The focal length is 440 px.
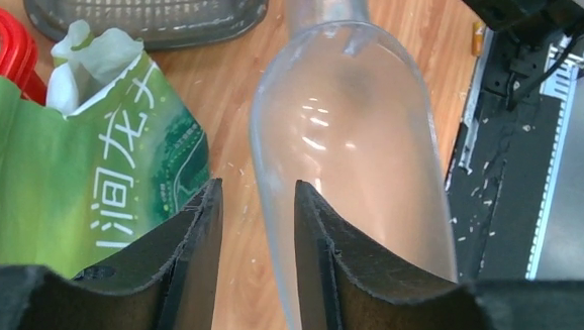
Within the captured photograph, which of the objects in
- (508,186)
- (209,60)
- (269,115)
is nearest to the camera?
(269,115)

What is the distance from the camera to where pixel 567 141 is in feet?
1.838

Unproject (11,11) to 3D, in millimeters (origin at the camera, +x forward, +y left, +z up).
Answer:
(480, 331, 181)

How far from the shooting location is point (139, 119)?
1.075 feet

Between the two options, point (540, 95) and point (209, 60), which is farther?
point (540, 95)

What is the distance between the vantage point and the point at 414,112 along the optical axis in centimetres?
14.8

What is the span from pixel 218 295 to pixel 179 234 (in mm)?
405

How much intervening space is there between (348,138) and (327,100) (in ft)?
0.048

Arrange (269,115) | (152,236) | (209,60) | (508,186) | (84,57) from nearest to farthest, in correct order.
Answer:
(152,236) → (269,115) → (84,57) → (209,60) → (508,186)

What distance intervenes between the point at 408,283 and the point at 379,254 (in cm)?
1.6

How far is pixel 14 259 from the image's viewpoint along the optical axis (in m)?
0.227

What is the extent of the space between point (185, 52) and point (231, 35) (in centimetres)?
8.3

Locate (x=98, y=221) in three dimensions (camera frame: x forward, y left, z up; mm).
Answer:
(286, 130, -38)

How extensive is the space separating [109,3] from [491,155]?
1.540 feet

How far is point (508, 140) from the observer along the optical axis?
1.800ft

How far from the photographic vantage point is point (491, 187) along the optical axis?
53.9 cm

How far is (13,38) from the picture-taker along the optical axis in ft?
0.801

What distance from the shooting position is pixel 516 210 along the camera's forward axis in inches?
21.15

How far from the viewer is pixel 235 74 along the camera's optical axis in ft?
1.677

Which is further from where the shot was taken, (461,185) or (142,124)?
(461,185)

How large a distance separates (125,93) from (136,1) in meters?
0.180

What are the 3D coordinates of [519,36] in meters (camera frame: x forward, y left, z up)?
(0.553, -0.283, 0.161)

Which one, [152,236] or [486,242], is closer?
[152,236]
